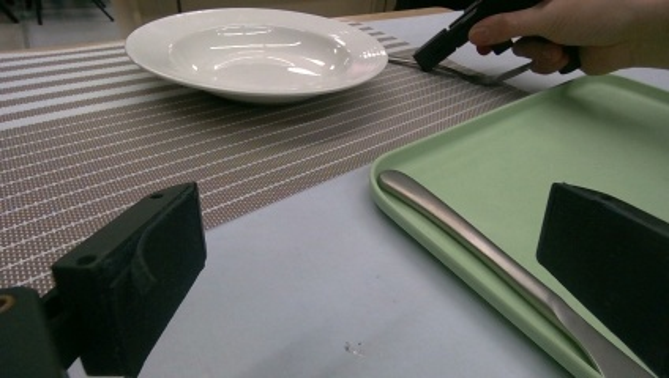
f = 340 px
distance camera to the tray at (x=491, y=150):
0.252 m
farthest of pixel (x=390, y=281) and the plate at (x=256, y=52):
the plate at (x=256, y=52)
camera-to-pixel (x=390, y=115) distance:
0.285 m
farthest of pixel (x=581, y=88) and pixel (x=609, y=301):
pixel (x=581, y=88)
Euclidean the tray at (x=491, y=150)–the plate at (x=256, y=52):
0.238 m
camera range to pixel (x=355, y=359):
0.131 m
